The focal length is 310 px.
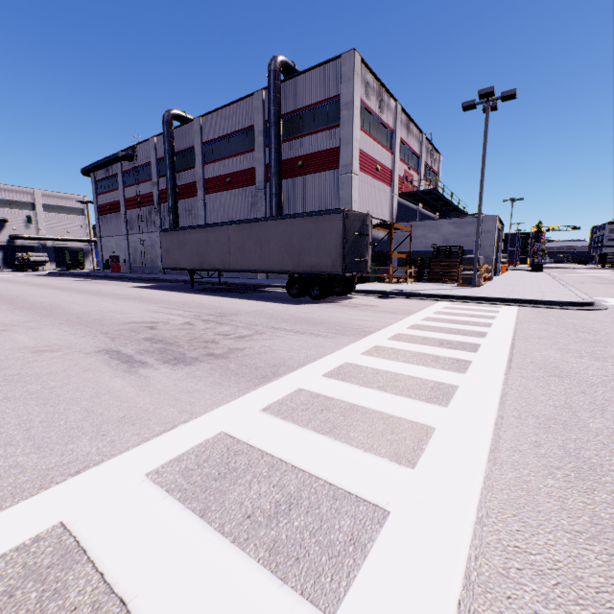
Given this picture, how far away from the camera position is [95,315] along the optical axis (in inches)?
412

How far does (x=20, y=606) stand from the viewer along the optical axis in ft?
5.37

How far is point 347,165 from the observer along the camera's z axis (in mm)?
20812

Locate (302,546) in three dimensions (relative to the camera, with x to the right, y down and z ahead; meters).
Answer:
(-0.03, 1.54, 1.98)

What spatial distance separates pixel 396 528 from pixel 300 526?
2.17ft

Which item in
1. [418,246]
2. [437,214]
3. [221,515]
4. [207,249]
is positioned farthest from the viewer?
[437,214]

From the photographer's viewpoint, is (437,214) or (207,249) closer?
(207,249)

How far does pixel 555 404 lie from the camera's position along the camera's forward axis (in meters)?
3.92

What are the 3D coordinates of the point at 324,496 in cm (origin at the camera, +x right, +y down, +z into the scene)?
(14, 148, 240)

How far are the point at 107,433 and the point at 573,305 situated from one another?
14.8m

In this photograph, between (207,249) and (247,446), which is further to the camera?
(207,249)

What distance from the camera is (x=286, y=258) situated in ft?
49.6

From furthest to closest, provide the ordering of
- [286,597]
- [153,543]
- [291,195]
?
1. [291,195]
2. [153,543]
3. [286,597]

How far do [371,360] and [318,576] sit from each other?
409 cm

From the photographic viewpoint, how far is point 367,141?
22.7m

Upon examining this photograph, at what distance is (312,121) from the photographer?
73.3ft

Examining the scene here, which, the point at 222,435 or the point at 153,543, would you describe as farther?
the point at 222,435

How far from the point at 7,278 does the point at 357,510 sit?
145ft

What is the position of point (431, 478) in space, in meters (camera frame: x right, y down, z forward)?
(1.05, 1.45, 2.60)

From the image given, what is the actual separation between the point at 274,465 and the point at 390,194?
28.0 meters

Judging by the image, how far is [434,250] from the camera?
78.7 ft

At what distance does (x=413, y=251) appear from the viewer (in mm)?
27094

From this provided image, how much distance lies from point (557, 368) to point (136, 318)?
10705 millimetres
